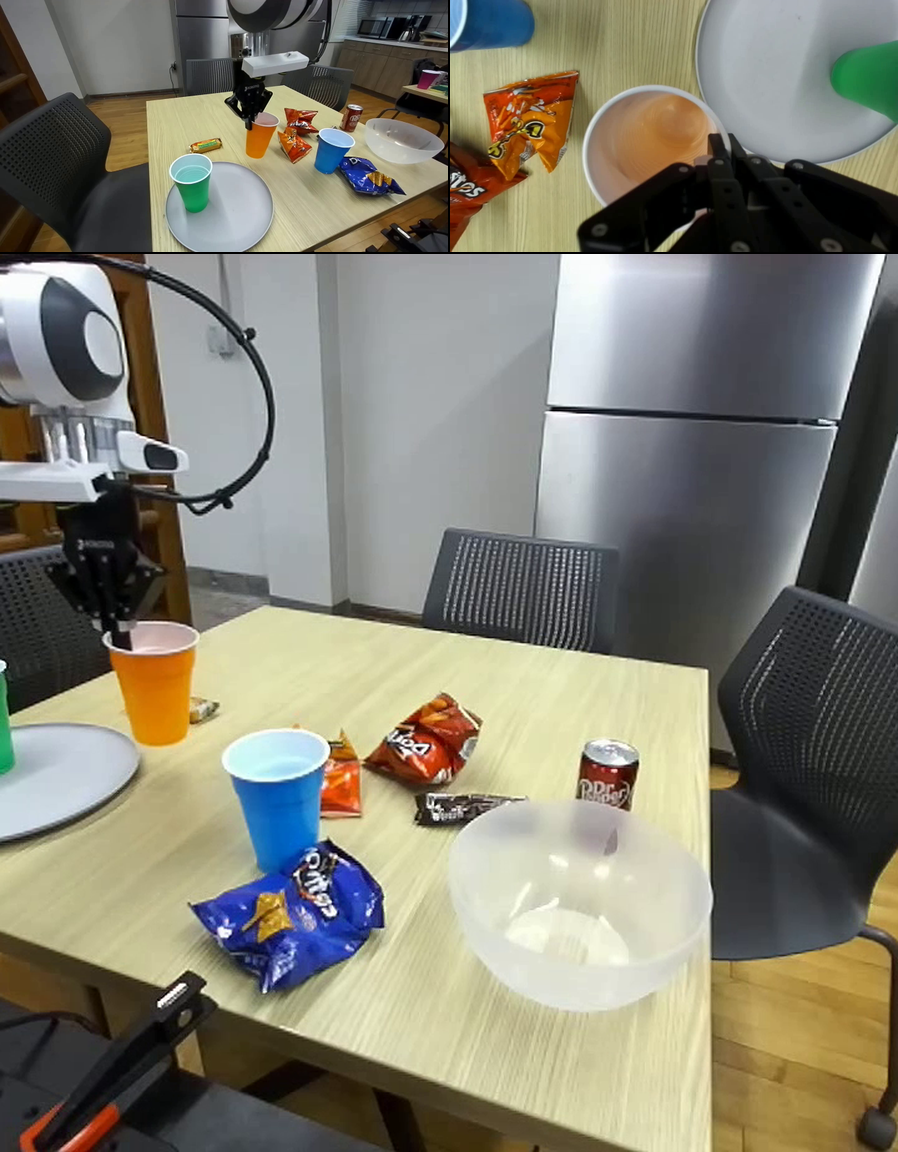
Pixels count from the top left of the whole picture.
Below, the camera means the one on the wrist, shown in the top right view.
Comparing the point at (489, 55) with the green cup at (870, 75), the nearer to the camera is the green cup at (870, 75).
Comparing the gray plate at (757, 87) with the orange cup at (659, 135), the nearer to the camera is the orange cup.
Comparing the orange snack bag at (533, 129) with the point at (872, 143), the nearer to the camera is the orange snack bag at (533, 129).
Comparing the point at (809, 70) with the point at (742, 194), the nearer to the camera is the point at (742, 194).
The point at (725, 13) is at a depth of 29.1cm.
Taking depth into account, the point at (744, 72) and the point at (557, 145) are 23.4cm apart.
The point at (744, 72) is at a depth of 30.7cm.
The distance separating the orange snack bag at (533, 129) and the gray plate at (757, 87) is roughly 25.9cm.
